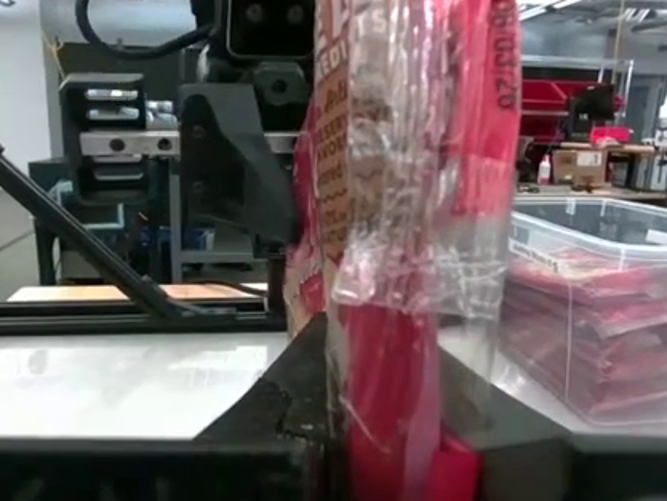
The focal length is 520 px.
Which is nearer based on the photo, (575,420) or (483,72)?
(483,72)

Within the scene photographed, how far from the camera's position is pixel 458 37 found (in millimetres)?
69

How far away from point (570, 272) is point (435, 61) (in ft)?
1.281

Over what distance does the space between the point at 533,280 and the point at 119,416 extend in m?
0.364

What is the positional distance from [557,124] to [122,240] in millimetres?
3136

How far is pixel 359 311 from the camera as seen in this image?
66 millimetres

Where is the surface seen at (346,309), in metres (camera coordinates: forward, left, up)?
(0.067, -0.001, -0.008)

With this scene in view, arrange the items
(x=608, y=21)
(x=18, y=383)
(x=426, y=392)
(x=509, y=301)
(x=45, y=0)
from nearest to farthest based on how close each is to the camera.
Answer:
(x=426, y=392), (x=18, y=383), (x=509, y=301), (x=45, y=0), (x=608, y=21)

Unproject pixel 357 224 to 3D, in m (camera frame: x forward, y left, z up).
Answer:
(0.069, -0.003, 0.003)

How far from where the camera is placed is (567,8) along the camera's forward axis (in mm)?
4687

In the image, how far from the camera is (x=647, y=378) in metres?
0.420

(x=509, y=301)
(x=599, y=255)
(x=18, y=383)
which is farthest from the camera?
(x=509, y=301)

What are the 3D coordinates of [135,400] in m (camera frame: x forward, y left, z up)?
(0.409, 0.161, -0.122)

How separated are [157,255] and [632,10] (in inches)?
184.40

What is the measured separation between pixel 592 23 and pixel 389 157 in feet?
18.257

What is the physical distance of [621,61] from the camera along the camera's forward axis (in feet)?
15.284

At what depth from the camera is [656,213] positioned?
0.540 meters

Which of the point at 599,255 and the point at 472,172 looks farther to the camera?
the point at 599,255

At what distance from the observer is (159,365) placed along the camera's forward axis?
18.44 inches

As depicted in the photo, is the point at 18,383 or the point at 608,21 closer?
the point at 18,383

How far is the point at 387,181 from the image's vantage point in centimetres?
6.8

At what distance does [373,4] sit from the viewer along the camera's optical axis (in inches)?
2.69
